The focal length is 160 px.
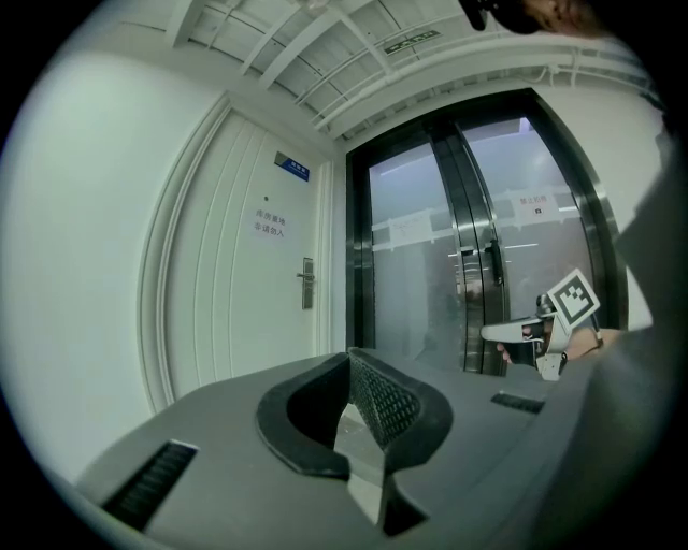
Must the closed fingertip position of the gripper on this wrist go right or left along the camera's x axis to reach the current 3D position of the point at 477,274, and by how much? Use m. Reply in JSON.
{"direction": "right", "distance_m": 0.808}

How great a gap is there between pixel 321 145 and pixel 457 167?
120.4cm

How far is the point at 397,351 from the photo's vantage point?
3.652 feet

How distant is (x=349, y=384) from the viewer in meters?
0.097

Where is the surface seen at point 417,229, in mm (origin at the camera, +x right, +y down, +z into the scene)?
(539, -328, 1152)

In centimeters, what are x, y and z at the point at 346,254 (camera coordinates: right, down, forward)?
(0.0, -15.8, 137.4)

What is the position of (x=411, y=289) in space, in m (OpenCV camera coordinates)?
(0.469, 0.125, 1.127)

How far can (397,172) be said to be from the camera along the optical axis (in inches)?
52.47

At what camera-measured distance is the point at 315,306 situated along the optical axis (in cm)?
105.3

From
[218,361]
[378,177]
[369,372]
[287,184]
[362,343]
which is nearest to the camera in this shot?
[369,372]

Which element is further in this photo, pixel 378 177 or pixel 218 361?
pixel 378 177

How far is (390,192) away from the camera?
1348 mm

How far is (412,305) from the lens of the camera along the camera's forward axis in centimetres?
110.2

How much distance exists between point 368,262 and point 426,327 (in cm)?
68.8

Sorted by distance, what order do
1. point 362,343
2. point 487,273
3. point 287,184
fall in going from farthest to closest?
point 362,343, point 287,184, point 487,273

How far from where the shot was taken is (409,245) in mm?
1184

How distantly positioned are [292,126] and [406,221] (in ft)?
4.102

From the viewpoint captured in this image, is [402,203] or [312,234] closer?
[312,234]

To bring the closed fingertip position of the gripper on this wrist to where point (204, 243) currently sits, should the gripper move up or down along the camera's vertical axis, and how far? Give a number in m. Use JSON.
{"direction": "up", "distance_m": 0.185}

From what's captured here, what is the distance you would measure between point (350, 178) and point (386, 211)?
53.7 centimetres

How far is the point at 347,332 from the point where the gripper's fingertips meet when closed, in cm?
119.5

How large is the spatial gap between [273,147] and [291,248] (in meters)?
0.749

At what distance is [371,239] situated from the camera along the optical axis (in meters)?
1.400

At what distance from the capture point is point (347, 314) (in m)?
1.262

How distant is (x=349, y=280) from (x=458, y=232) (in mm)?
878

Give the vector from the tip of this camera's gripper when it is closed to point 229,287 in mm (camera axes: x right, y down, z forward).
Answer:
(-559, 17, 553)

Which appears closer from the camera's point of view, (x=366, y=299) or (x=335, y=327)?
(x=335, y=327)
